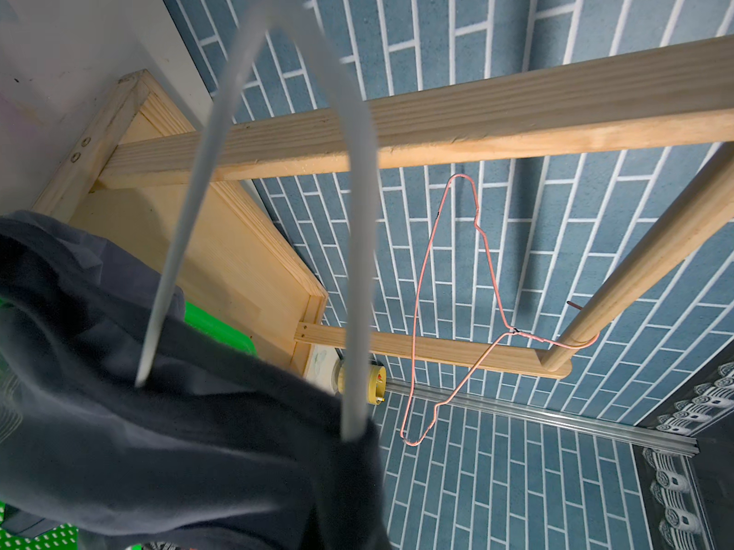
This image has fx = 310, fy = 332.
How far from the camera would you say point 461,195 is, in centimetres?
The range from the camera to point 461,195 is 53.0 cm.
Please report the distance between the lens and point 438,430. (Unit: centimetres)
Relative to the camera, point 438,430 sits at a depth of 94.9 cm.
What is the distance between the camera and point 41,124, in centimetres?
Point 41,124 lies at roughly 30.5 cm from the camera.
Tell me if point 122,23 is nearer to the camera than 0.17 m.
no
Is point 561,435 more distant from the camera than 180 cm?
no
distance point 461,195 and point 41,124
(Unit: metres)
The distance separating point 461,195 and point 41,124 is roughly 0.542 m.
